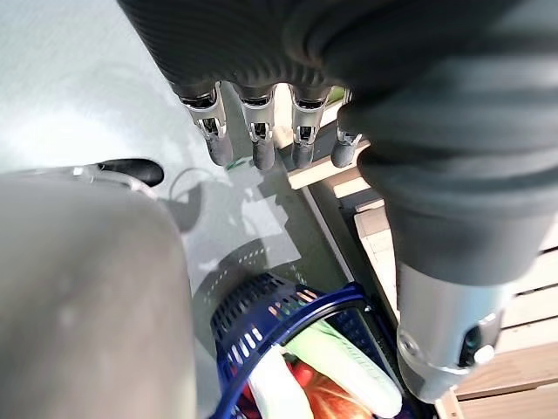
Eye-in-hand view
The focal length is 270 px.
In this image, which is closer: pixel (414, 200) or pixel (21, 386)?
That's pixel (414, 200).
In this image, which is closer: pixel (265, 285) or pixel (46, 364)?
That's pixel (46, 364).
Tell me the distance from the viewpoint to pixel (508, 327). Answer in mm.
Close to 520 mm.
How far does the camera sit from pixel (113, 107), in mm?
Maybe 575 mm.
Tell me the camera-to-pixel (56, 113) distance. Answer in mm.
Looks like 538 mm.
